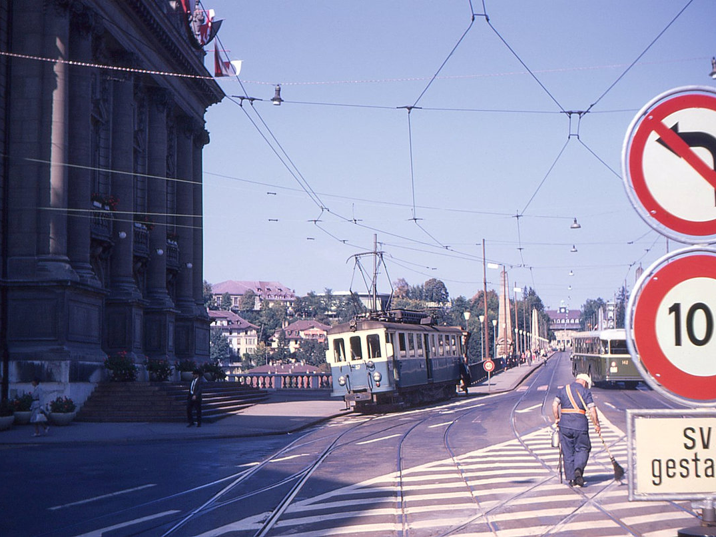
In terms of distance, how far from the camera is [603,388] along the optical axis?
49.5m

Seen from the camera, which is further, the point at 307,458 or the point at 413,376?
the point at 413,376

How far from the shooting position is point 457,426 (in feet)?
83.9

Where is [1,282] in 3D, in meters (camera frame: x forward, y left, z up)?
(27.95, 11.27, -0.45)

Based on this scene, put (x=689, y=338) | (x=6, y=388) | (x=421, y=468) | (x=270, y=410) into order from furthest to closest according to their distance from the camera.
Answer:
(x=270, y=410) → (x=6, y=388) → (x=421, y=468) → (x=689, y=338)

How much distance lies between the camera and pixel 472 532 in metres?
9.29

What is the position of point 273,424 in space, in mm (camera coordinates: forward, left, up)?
(27567, 2637, -4868)

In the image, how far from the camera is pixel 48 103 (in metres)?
28.8

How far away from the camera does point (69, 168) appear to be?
30.2 meters

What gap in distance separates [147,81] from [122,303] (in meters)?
10.4

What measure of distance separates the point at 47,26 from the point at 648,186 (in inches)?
1127

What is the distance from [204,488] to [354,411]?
21.7 metres

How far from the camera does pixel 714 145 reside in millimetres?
3797

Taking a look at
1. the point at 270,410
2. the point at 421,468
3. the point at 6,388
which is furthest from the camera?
the point at 270,410

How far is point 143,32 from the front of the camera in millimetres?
37431

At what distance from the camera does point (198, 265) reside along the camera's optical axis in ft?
152

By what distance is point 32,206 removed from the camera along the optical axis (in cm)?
2867

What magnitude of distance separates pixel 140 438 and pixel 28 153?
10862mm

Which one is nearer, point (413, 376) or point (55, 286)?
point (55, 286)

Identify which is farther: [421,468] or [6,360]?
[6,360]

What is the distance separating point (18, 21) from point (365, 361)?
16563 mm

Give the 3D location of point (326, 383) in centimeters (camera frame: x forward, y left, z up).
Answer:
(5321, 188, -691)

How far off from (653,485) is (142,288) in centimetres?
3789
